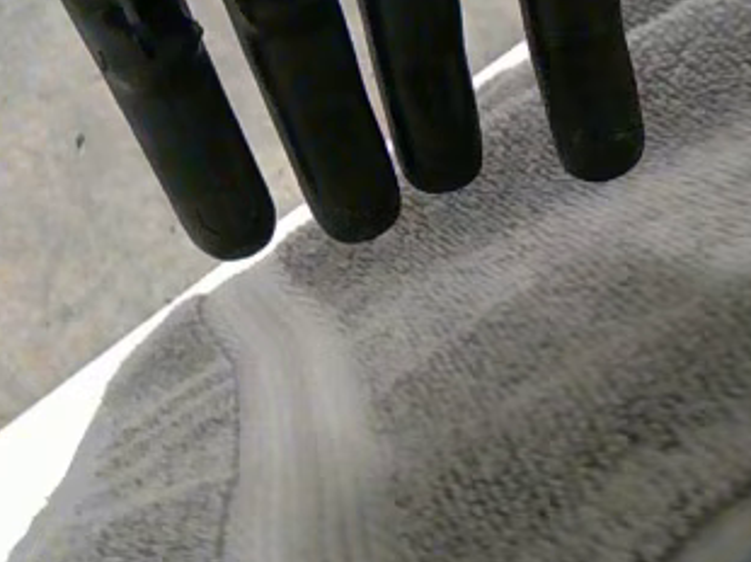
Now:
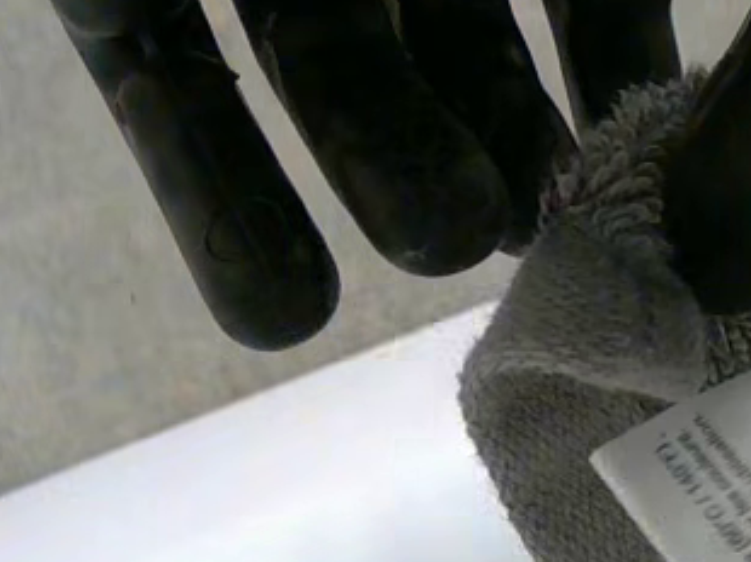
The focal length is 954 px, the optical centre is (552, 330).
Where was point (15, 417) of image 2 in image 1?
out of view
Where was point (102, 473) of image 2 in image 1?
out of view
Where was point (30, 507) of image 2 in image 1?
out of view
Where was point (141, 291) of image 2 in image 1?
out of view
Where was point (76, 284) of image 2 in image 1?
out of view
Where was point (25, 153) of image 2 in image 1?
out of view
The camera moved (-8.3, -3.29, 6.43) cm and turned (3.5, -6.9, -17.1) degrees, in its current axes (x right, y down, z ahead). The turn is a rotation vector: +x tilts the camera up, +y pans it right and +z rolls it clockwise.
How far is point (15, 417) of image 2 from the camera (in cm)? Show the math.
Same point in image 1: out of view, so can't triangulate
Depth by eye ≈ 46.5 cm
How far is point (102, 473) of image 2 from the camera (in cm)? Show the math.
Same point in image 1: out of view, so can't triangulate
Depth by eye ≈ 44.3 cm
